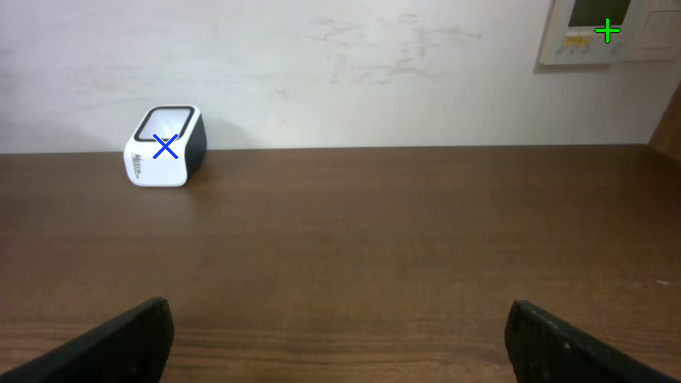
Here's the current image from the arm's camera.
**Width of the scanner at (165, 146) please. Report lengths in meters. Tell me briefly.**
Somewhere near 0.116 meters.

